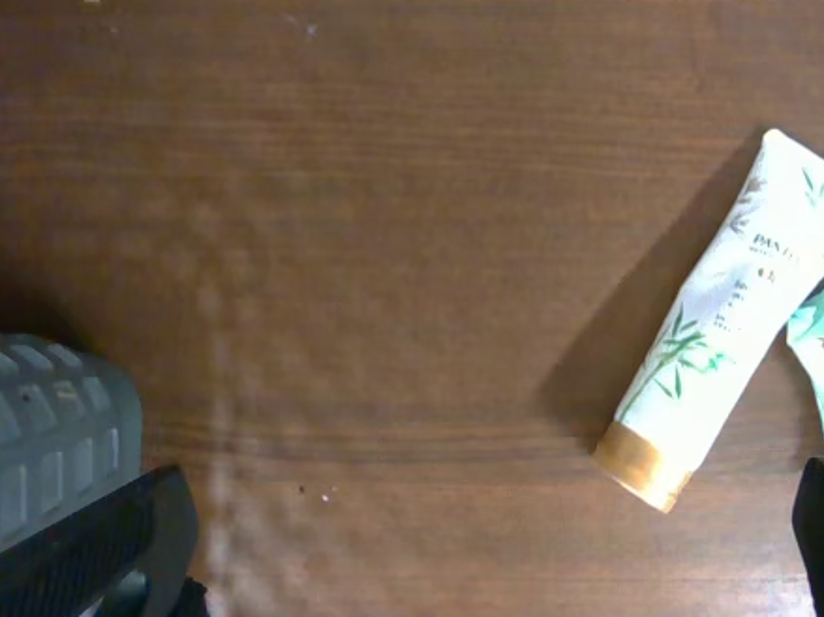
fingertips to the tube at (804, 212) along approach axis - 24.0 cm
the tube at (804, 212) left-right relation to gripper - right
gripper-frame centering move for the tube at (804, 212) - right by 16.4 cm / down by 3.9 cm
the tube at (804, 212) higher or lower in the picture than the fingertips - higher
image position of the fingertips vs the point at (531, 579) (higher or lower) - higher
